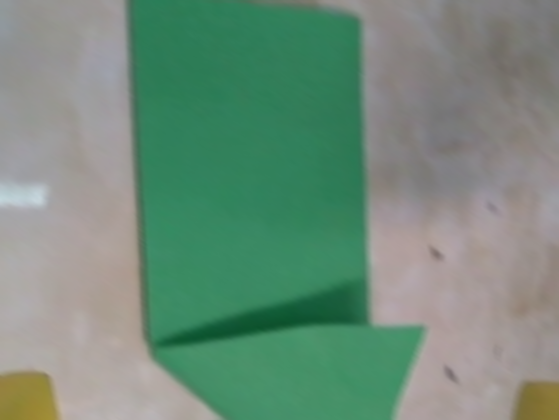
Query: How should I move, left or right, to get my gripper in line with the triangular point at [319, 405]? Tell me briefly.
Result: I'm going with right.
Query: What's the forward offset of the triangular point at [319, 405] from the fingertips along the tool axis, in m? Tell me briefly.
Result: It's 0.101 m.
